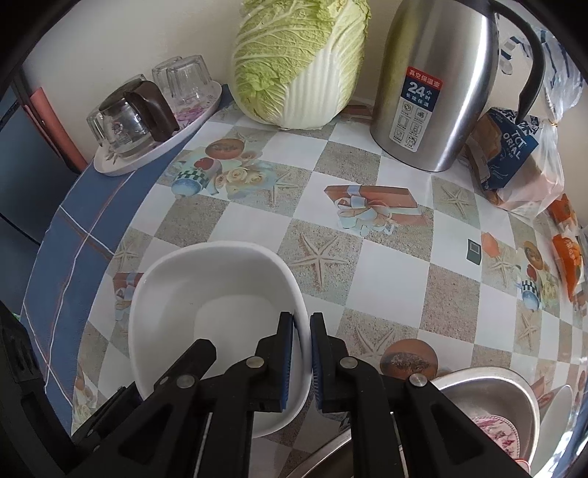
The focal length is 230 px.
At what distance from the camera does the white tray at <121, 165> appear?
I'd estimate 24.4 cm.
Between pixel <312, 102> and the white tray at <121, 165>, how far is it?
It's about 29.0 cm.
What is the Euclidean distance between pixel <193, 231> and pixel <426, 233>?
approx 22.4 cm
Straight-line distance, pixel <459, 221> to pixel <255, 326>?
approx 22.8 cm
